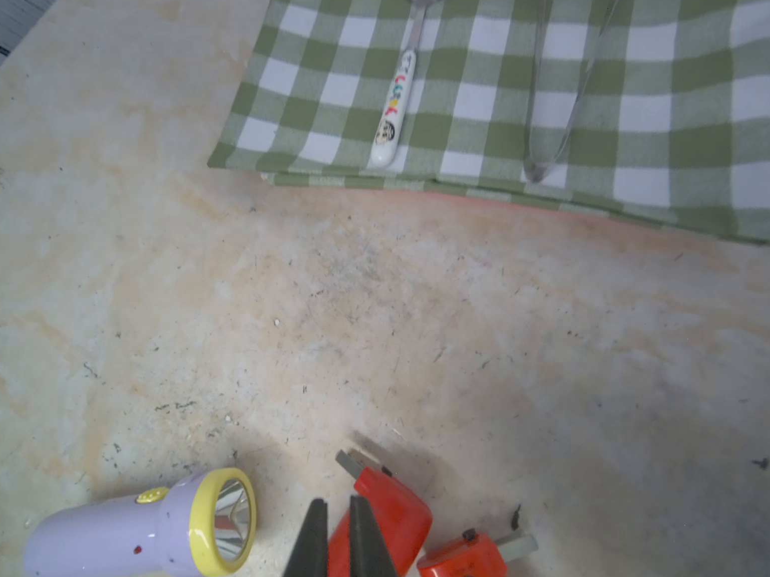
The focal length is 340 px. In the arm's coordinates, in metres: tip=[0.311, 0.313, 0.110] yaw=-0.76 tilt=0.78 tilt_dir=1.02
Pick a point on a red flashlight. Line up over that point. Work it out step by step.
Red flashlight: pixel (391, 519)
Going straight down, the gripper lands at: (372, 472)
Gap right in the image ≈ 0.008 m
Gap up in the image ≈ -0.017 m
Image right, in the arm's axes = (cos(yaw), sin(yaw)) = (cos(-0.76), sin(-0.76)) = (0.725, -0.689)
Image up, in the arm's axes = (-sin(yaw), cos(yaw)) = (0.689, 0.725)
Move = gap right · image right + gap up · image up = 0.008 · (0.725, -0.689) + (-0.017) · (0.689, 0.725) = (-0.006, -0.018) m
Goal = tip + move = (0.311, 0.313) + (-0.006, -0.018) = (0.305, 0.295) m
Distance to move = √((-0.006)² + (-0.018)²) = 0.019 m
Lined up before the move (within 0.02 m)? 0.019 < 0.02, so yes
